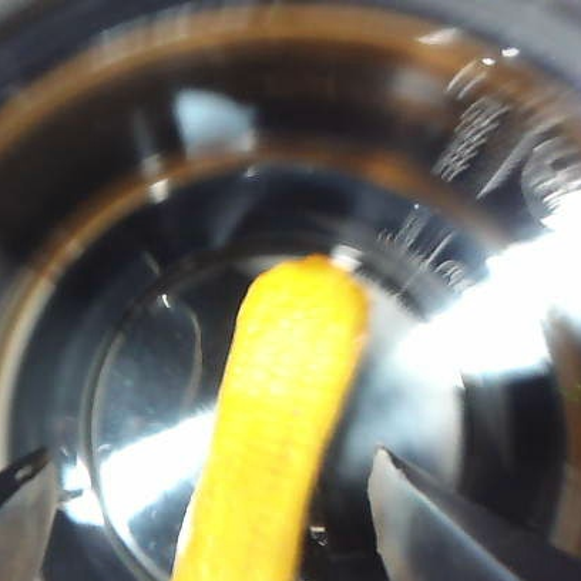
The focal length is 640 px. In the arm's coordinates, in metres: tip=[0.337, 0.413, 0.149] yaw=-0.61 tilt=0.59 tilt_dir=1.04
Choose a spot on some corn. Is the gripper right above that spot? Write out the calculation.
Corn: at (302, 319)
Spot straight below the gripper: (219, 467)
Gap right in the picture ≈ 0.023 m
Gap up in the picture ≈ 0.039 m
Picture right, in the arm's axes = (cos(yaw), sin(yaw)) = (cos(-0.61), sin(-0.61)) = (0.820, -0.573)
Picture up, in the arm's axes = (-sin(yaw), cos(yaw)) = (0.573, 0.820)
Move = gap right · picture right + gap up · picture up = 0.023 · (0.820, -0.573) + 0.039 · (0.573, 0.820) = (0.041, 0.019) m
New position = tip + move = (0.337, 0.413) + (0.041, 0.019) = (0.378, 0.432) m
Length of the move = √(0.041² + 0.019²) = 0.045 m
Lined up (within 0.02 m)? 0.045 ≥ 0.02, so no
